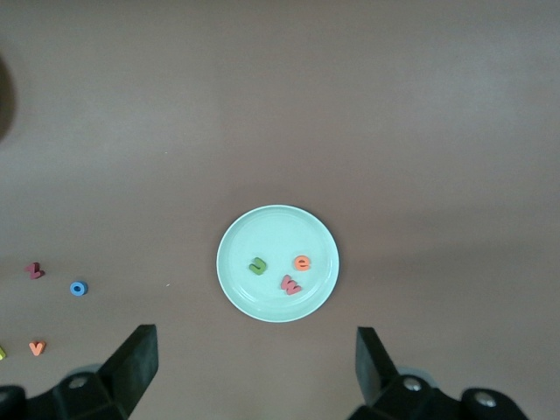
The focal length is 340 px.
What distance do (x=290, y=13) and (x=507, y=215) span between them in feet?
1.553

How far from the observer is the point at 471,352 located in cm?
59.3

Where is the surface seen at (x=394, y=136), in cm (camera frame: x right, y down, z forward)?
(17.7, -11.9, 53.5)

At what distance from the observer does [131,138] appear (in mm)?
538

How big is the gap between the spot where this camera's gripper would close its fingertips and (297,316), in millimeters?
418

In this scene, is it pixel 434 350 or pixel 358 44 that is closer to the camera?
pixel 358 44

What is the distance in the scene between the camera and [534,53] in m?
0.515

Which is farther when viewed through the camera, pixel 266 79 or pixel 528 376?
pixel 528 376

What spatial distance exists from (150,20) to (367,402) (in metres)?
0.575

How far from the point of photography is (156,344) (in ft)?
0.507

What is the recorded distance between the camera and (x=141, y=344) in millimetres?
132

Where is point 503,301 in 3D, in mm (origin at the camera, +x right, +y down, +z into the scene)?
(382, 155, 578)

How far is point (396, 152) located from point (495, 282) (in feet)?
0.929

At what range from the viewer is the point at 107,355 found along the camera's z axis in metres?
0.600

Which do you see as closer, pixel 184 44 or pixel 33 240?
pixel 184 44

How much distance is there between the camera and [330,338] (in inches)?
23.29

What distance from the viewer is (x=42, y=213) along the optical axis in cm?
55.8

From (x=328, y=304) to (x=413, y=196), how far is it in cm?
23.1

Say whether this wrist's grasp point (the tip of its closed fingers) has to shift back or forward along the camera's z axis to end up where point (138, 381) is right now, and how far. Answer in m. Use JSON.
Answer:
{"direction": "back", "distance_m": 0.034}

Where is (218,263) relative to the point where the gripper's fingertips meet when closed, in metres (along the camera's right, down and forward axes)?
(-0.092, 0.025, 0.382)

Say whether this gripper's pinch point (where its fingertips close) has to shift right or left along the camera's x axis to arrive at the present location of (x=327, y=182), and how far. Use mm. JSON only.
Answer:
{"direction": "right", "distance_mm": 84}

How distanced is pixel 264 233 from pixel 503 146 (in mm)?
408

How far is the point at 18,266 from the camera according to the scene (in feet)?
1.878

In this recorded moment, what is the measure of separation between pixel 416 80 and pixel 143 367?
0.538m

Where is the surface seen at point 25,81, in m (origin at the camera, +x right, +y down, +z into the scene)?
(-0.401, -0.203, 0.525)
